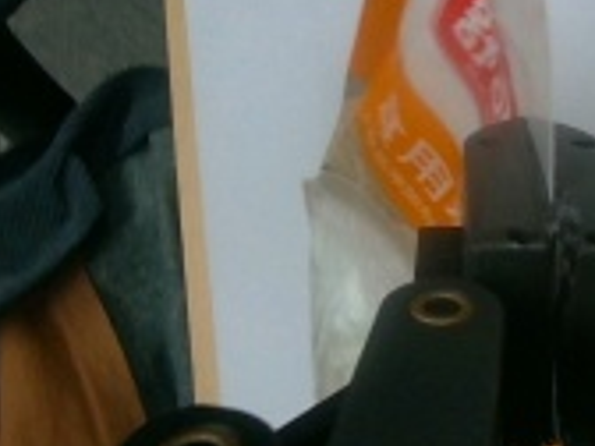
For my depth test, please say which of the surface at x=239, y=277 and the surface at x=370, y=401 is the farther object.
surface at x=239, y=277
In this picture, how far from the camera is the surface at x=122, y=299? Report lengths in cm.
38.5
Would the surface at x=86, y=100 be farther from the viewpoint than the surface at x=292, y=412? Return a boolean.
True
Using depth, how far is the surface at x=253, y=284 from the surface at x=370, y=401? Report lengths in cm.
22.2
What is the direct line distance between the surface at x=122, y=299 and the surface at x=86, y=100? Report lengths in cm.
10.6
